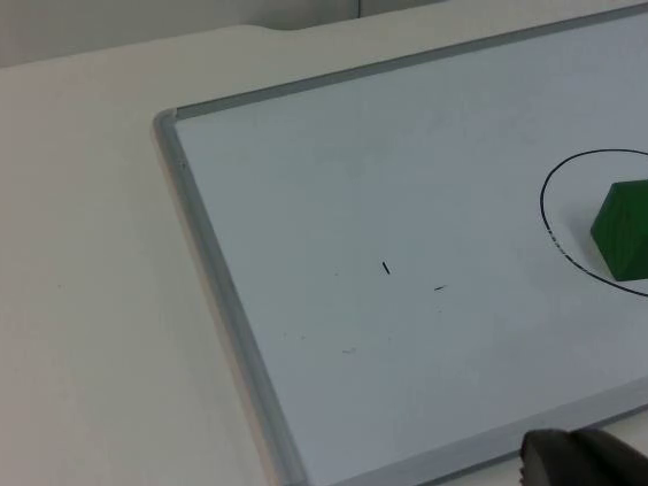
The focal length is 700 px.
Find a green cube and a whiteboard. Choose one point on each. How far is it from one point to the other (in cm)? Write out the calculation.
Green cube: pixel (623, 230), depth ~ 47.9 cm
Whiteboard: pixel (414, 322), depth ~ 46.8 cm
Offset across the image ~ 15.5 cm
Depth offset = 47.9 - 46.8 = 1.1 cm
Straight-line distance = sqrt(offset across the image**2 + depth offset**2) = sqrt(15.5**2 + 1.1**2) = 15.5 cm
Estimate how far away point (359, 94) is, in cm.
63.1
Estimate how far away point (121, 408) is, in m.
0.432
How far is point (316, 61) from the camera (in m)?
0.678
